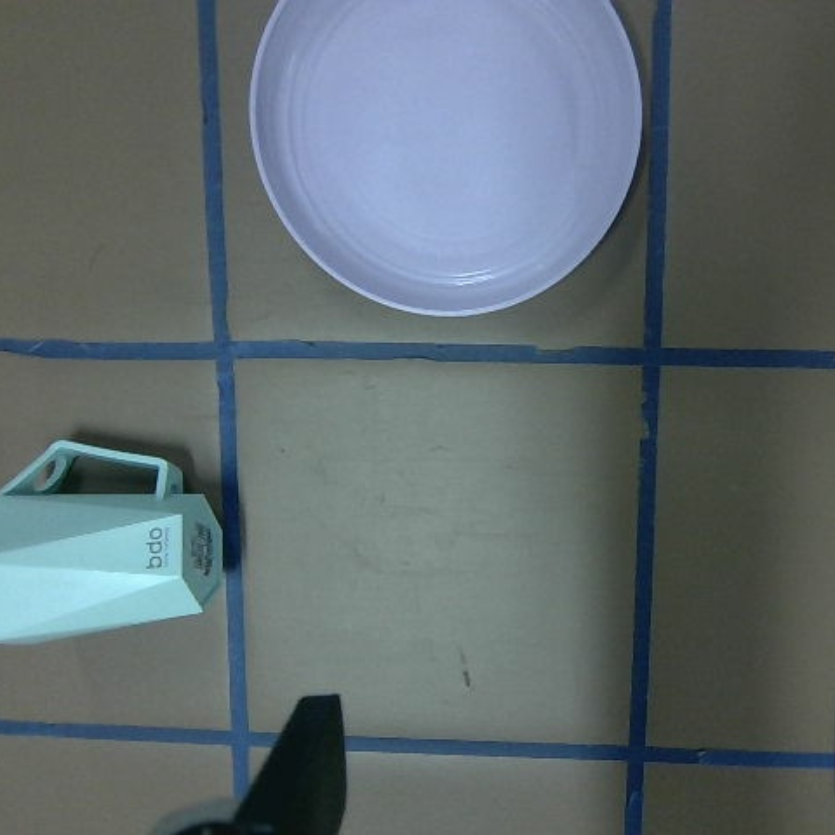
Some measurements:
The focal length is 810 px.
how much to move the arm left or right and up or down so it lines up with the plate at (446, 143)
(in m)
Answer: 0.06 m to the left, then 0.17 m up
How far away does the plate sit from the point where this was shot in m?
Answer: ~0.43 m
